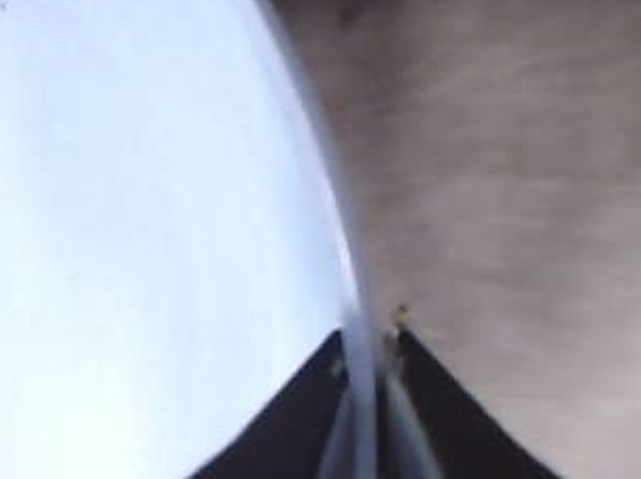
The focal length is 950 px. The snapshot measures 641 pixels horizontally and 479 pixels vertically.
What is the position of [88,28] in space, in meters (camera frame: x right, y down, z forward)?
(-0.037, -0.034, 0.153)

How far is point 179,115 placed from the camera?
0.150m

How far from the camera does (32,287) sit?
18.1cm

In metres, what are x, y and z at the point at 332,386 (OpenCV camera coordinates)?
(0.001, 0.017, 0.112)

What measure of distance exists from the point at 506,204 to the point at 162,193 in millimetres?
90

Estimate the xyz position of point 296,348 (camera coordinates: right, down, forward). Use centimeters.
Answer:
(-0.4, 1.7, 14.8)

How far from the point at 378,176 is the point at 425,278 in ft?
0.089

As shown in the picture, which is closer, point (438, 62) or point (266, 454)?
point (266, 454)

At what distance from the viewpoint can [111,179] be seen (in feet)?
0.540

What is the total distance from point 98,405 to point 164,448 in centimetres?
1.6

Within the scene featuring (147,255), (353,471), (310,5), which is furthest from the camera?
(310,5)

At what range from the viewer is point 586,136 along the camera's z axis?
208 millimetres

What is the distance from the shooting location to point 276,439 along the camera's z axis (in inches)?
3.91

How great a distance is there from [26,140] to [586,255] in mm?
120

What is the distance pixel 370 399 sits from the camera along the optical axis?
11.7 centimetres

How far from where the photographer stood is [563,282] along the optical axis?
0.213 meters

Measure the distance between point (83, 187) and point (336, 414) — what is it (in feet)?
0.267

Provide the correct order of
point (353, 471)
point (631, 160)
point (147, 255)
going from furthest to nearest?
point (631, 160), point (147, 255), point (353, 471)

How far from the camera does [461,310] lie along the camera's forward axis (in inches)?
8.83

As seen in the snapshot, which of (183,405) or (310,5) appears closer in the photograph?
(183,405)

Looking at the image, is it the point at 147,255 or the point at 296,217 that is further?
the point at 147,255

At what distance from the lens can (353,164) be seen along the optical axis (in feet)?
0.765

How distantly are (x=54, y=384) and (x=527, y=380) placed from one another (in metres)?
0.103
